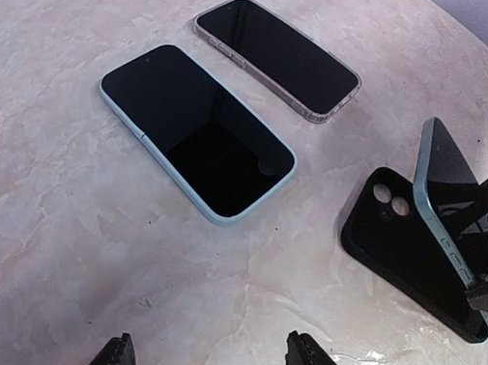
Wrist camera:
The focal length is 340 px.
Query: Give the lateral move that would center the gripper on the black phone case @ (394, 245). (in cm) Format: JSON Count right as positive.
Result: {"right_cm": 12.9}
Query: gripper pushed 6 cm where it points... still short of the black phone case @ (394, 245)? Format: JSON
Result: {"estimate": true}
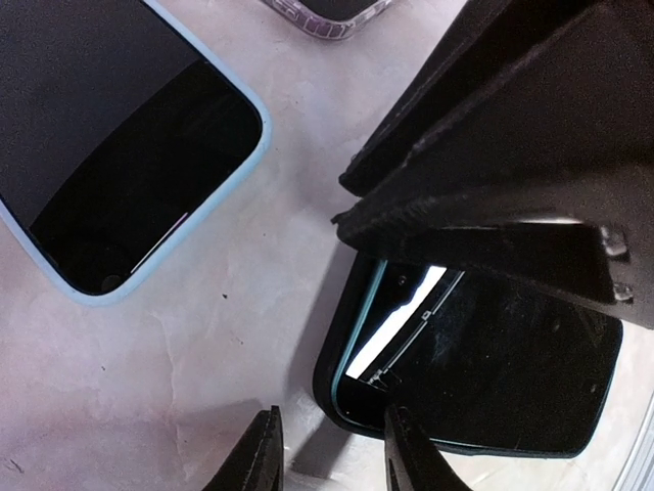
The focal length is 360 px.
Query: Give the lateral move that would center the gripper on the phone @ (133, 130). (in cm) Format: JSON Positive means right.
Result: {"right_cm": -5.3}
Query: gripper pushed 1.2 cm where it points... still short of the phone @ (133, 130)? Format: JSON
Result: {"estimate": true}
